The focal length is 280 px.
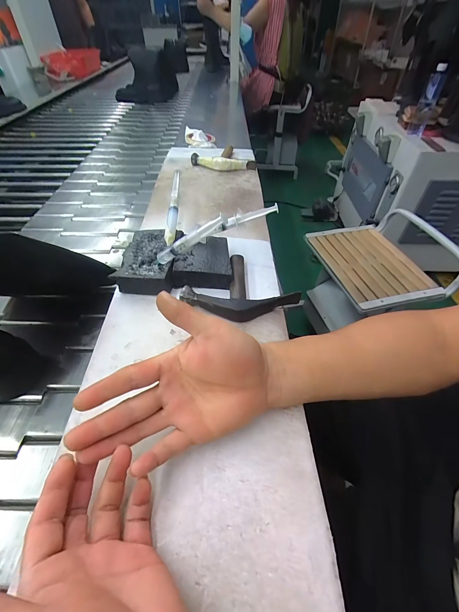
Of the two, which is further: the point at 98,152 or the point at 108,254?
the point at 98,152

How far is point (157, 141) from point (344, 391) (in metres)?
1.104

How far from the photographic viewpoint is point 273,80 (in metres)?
1.958

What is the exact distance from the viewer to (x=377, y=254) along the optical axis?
950 mm

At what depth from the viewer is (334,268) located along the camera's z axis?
0.891 m

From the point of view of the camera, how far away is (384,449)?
45.9 cm

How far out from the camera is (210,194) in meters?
0.626

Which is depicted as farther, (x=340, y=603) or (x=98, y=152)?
(x=98, y=152)

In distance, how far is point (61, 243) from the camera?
61.0 centimetres

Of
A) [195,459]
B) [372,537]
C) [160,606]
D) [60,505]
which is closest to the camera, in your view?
[160,606]

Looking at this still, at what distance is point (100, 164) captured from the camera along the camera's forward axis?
2.971 ft

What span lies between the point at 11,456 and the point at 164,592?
245 millimetres

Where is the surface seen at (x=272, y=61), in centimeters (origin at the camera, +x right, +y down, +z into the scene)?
(30.9, -176.0, 204.1)

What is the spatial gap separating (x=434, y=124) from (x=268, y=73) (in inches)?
50.56

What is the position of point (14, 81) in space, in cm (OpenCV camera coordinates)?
(-119.2, -124.3, 156.4)

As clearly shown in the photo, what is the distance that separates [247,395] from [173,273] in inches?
8.62

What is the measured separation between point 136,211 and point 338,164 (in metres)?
2.277

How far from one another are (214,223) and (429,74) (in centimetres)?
173.0

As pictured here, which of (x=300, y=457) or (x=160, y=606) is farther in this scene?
(x=300, y=457)

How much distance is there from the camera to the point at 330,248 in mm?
957

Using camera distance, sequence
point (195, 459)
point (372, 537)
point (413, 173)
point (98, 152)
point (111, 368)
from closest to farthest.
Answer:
point (195, 459), point (111, 368), point (372, 537), point (98, 152), point (413, 173)

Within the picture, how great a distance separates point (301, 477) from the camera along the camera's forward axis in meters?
0.267

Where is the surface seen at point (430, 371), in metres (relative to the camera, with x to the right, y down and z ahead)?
(0.220, 0.071, 0.310)
